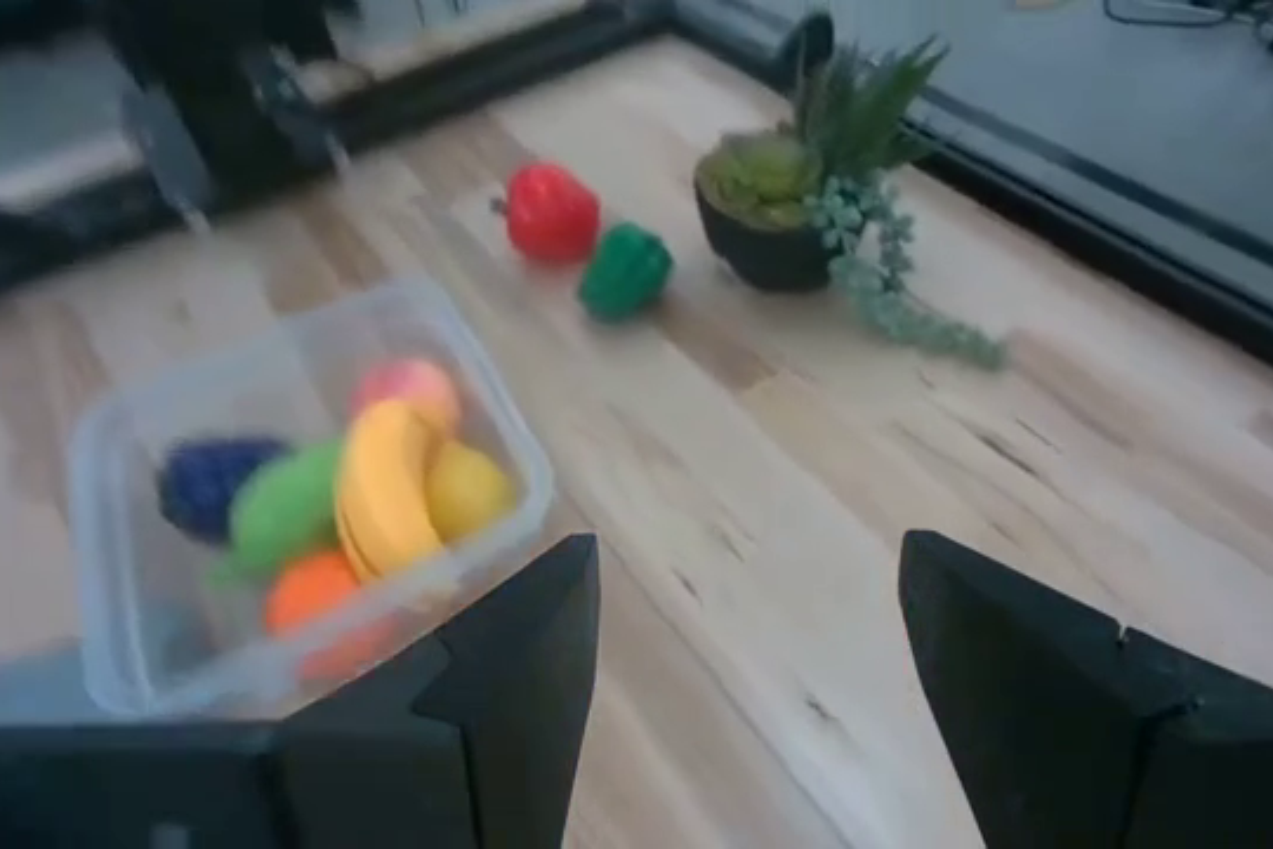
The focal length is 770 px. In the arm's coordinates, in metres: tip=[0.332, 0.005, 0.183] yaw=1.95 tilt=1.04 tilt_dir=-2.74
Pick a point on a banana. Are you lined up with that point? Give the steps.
Banana: pixel (387, 482)
Where the gripper would land, going straight down: (736, 844)
Offset right in the picture ≈ -0.136 m
Offset up in the picture ≈ 0.122 m
Picture right, in the arm's axes = (cos(yaw), sin(yaw)) = (cos(1.95), sin(1.95)) = (-0.370, 0.929)
Picture up, in the arm's axes = (-sin(yaw), cos(yaw)) = (-0.929, -0.370)
Move = offset right × picture right + offset up × picture up = -0.136 × (-0.370, 0.929) + 0.122 × (-0.929, -0.370) = (-0.063, -0.171) m
New position = tip + move = (0.332, 0.005) + (-0.063, -0.171) = (0.269, -0.166) m
Length of the move = √((-0.063)² + (-0.171)²) = 0.182 m
Lined up (within 0.02 m)? 0.182 ≥ 0.02, so no
